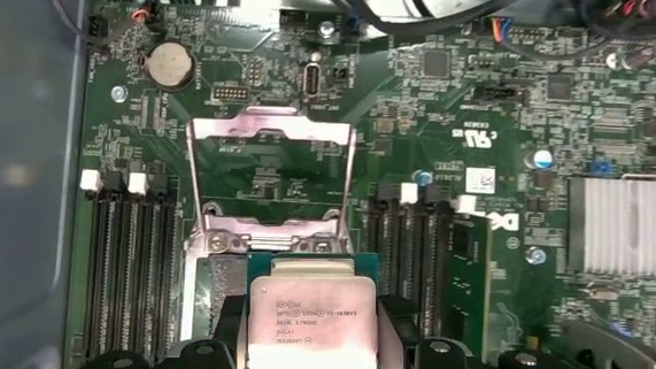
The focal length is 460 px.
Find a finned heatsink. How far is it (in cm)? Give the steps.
Position in the image: (610, 225)
Endpoints: (611, 178), (611, 273)
Span in the image = 273 - 178 = 95 px
True span ≈ 4.1 cm
Depth = focal length · true span / span in the image = 460 · 4.1 / 95 = 19.9 cm
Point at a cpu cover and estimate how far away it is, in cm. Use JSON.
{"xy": [270, 125], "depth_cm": 20.9}
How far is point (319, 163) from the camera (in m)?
0.209
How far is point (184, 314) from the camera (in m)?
0.203
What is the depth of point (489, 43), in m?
0.213
